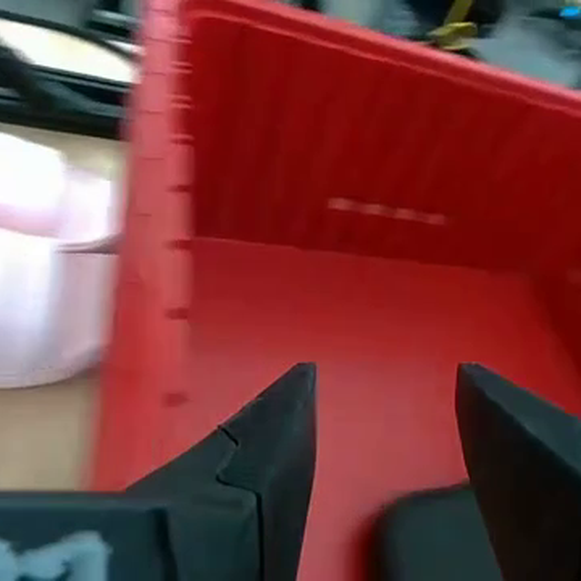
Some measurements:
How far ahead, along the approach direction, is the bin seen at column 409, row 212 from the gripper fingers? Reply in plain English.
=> The forward offset of the bin seen at column 409, row 212 from the gripper's fingertips along the tool axis is 14.5 in.
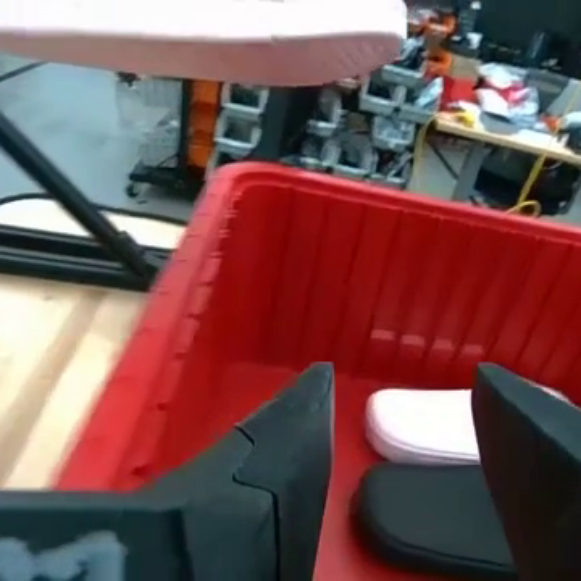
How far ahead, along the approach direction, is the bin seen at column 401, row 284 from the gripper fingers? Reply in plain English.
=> The forward offset of the bin seen at column 401, row 284 from the gripper's fingertips along the tool axis is 13.5 in.
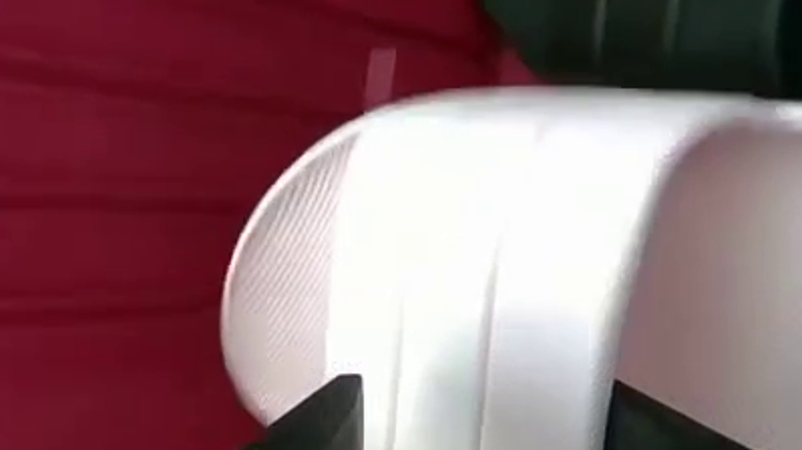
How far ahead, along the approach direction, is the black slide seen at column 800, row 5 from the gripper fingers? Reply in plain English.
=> The forward offset of the black slide seen at column 800, row 5 from the gripper's fingertips along the tool axis is 2.2 in.
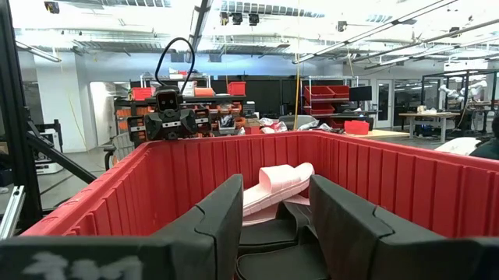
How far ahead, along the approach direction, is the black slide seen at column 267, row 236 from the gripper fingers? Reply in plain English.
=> The forward offset of the black slide seen at column 267, row 236 from the gripper's fingertips along the tool axis is 10.7 in.
